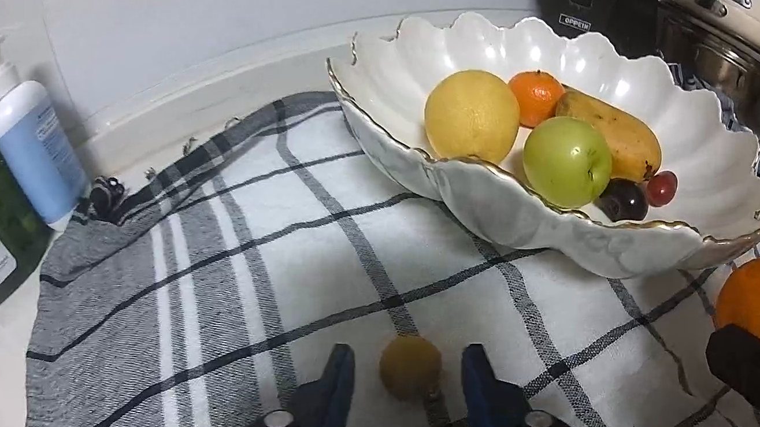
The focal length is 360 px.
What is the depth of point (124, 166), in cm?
24.5
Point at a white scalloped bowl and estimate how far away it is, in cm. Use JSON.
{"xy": [711, 221], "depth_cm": 14.9}
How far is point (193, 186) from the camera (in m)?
0.209
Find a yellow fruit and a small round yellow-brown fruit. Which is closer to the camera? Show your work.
Yellow fruit: at (470, 111), depth ≈ 16.7 cm
Small round yellow-brown fruit: at (410, 361), depth ≈ 12.0 cm
Compare the depths: 12.0 < 16.7
Answer: small round yellow-brown fruit
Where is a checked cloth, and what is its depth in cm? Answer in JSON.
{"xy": [188, 309], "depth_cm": 15.3}
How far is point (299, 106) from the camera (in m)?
0.254
